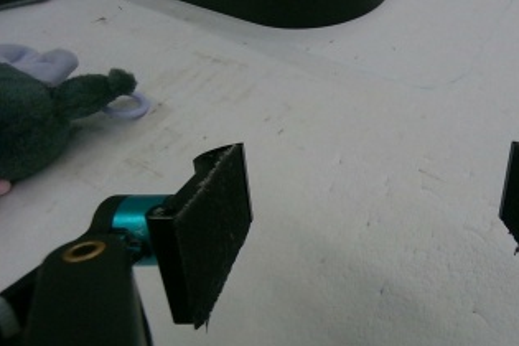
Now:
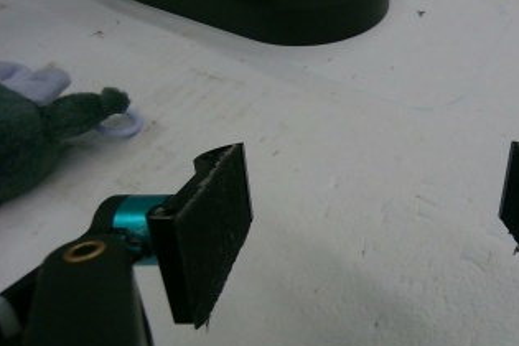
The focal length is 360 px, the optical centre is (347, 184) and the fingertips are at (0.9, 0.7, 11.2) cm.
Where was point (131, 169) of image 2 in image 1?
[139, 149]
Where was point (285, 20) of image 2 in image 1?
[287, 3]
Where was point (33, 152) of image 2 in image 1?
[45, 131]
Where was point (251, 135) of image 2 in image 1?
[256, 115]
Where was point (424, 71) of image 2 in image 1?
[425, 51]
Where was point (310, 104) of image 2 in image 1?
[313, 85]
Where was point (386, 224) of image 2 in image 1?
[390, 198]
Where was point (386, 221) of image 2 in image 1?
[390, 194]
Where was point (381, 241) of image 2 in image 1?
[385, 213]
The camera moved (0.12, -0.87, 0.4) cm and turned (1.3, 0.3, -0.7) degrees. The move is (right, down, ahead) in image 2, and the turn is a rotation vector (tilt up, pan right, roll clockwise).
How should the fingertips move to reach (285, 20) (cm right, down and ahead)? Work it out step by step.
Same point in image 1: (287, 3)
Lens distortion: small
Corrected for the turn = (287, 3) rotated by (-1.3, -0.3, 0.7) degrees = (288, 12)
Shift in y = 12 - 20 = -8 px, too small to triangulate
Depth ~ 26.9 cm
Right of the camera = (x - centre x) * depth / focal length = (285 - 347) * 26.9 / 360 = -4.6 cm
Down from the camera = (y - centre y) * depth / focal length = (20 - 184) * 26.9 / 360 = -12.3 cm
Offset = (right, down, depth) - fingertips = (-4.6, -12.3, 26.9) - (0.9, 0.7, 11.2) = (-5.5, -13.0, 15.7) cm
Would the fingertips close on that exact spot? no
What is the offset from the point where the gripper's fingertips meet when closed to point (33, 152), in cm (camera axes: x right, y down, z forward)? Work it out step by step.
Same point in image 1: (45, 131)
Lens distortion: small
Corrected for the turn = (45, 131) rotated by (-1.3, -0.3, 0.7) degrees = (43, 135)
Shift in y = 135 - 152 = -17 px
Pixels from centre = 135 - 184 = -49 px
Depth = (focal length * move down - pixels from centre * move ahead) / shift = (360 * (-0.87) - (-49) * 0.4) / (-17) = (-313.2 - (-19.6)) / (-17) = -293.6 / (-17) = 17.3 cm
Right of the camera ~ -15.3 cm
Down from the camera ~ -1.5 cm
Offset = (right, down, depth) - fingertips = (-15.3, -1.5, 17.3) - (0.9, 0.7, 11.2) = (-16.2, -2.2, 6.1) cm
Would the fingertips close on that exact spot? no
